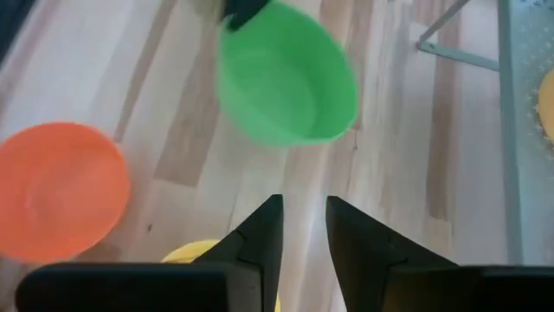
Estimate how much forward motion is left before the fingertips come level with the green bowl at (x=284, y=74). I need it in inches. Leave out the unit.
7.7
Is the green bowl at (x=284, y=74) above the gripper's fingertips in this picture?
yes
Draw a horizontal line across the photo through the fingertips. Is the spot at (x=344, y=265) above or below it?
below
